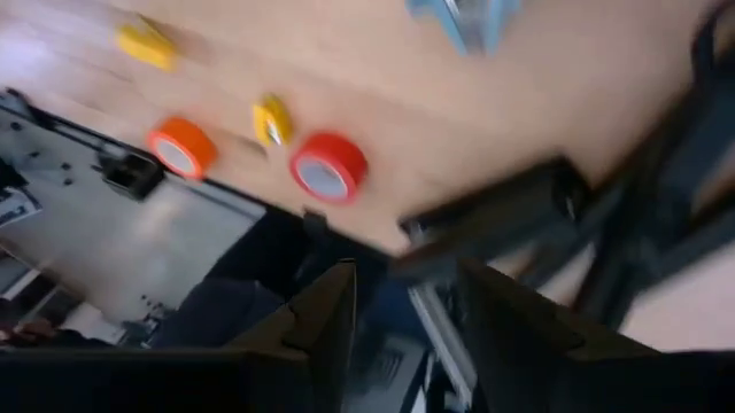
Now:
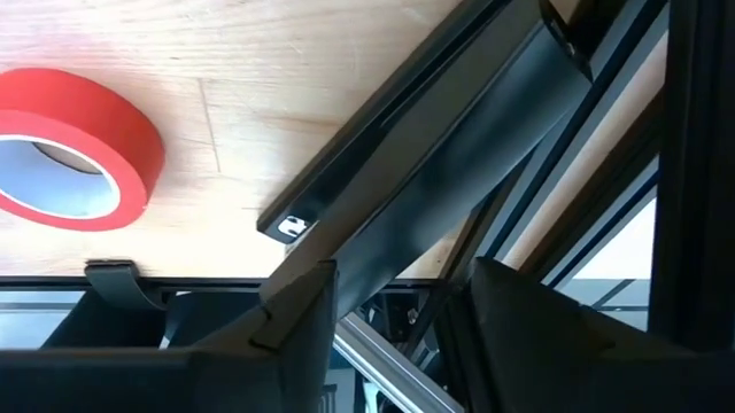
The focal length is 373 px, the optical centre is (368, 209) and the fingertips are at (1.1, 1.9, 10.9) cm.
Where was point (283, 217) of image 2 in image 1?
[412, 223]
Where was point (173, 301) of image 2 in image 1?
[337, 245]
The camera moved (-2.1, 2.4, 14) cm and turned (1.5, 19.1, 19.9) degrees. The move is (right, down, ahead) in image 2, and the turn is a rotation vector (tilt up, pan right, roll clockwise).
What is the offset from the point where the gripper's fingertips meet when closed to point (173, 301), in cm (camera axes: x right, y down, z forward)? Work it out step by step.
Match in image 1: (337, 245)
Lens distortion: small
With the camera's turn undone = (337, 245) rotated by (-1.5, -19.1, -19.9) degrees = (223, 290)
Disparity in x = 223 − 173 = 50 px
Pixels from centre = 223 − 368 = -145 px
Depth = (focal length × move right − pixels from centre × move ahead) / disparity = (373 × (-2.1) − (-145) × 14) / 50 = (-783.3 − (-2030)) / 50 = 1246.7 / 50 = 24.9 cm
Right of the camera = (x − centre x) × depth / focal length = (173 − 368) × 24.9 / 373 = -13.0 cm
Down from the camera = (y − centre y) × depth / focal length = (301 − 209) × 24.9 / 373 = 6.1 cm
From the fingertips = (right, down, depth) − fingertips = (-13.0, 6.1, 24.9) − (1.1, 1.9, 10.9) = (-14.1, 4.2, 14.0) cm
Is that point where the fingertips would close? no
